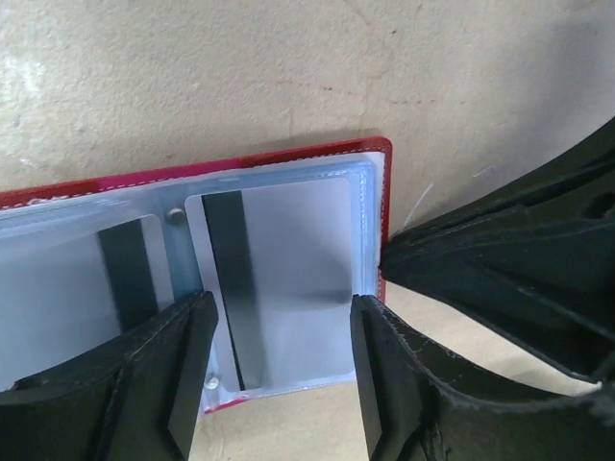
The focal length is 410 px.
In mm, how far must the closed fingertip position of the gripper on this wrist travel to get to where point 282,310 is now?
14

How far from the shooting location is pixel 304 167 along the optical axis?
0.474 ft

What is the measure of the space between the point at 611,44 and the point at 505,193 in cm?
10.9

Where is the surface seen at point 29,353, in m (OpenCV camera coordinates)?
(-0.091, 0.040, 0.132)

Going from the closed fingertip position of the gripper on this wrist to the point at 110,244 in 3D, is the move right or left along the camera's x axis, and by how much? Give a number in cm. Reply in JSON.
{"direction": "left", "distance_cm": 5.4}

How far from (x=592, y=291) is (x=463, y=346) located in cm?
10.3

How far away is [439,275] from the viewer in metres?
0.155

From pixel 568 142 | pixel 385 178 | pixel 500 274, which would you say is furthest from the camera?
pixel 568 142

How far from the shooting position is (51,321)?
0.131 m

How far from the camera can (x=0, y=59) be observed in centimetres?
10.5

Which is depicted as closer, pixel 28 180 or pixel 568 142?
pixel 28 180

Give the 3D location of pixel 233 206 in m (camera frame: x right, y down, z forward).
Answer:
(-0.025, -0.008, 0.140)

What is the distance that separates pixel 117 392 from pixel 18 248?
7.8cm

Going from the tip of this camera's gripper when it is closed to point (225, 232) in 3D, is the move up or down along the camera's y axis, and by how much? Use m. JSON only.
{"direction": "up", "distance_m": 0.025}

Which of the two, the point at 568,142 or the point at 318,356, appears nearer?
the point at 318,356

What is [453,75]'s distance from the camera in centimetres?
15.8

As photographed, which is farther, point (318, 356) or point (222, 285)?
point (318, 356)

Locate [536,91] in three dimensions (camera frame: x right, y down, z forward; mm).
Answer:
(99, -60, 178)

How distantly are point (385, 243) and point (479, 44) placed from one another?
0.277ft

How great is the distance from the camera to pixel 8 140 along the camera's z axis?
11.2cm

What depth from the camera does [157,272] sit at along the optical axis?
0.139 metres

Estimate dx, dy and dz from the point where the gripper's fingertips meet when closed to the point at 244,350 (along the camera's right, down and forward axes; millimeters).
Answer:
(-16, 22, 15)

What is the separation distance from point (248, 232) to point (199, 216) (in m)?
0.018

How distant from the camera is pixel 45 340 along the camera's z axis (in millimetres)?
132

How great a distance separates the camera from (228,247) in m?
0.145

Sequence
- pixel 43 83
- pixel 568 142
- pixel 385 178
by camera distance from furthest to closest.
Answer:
pixel 568 142
pixel 385 178
pixel 43 83

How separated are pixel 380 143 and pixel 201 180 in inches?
2.69
